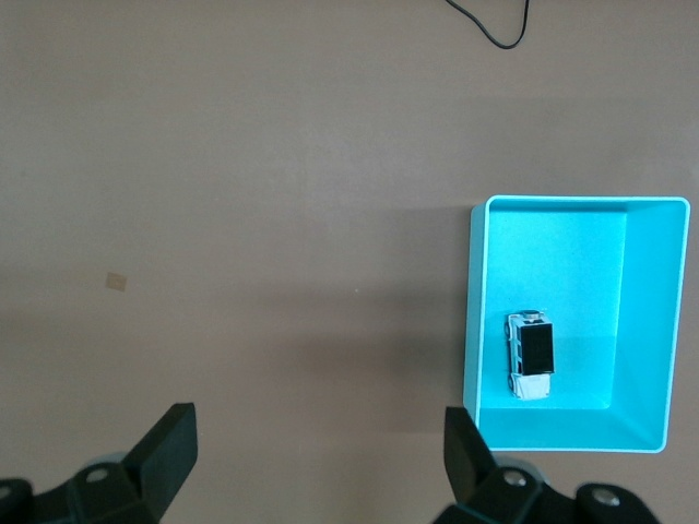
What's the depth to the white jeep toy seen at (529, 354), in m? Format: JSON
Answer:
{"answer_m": 0.567}
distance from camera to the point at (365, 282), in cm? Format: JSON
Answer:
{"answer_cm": 61.2}
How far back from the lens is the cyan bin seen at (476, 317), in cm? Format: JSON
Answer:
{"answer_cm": 54.7}
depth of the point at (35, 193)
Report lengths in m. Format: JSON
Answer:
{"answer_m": 0.606}
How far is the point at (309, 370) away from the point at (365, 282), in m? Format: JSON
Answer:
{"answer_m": 0.156}
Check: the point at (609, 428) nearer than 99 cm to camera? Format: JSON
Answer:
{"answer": true}
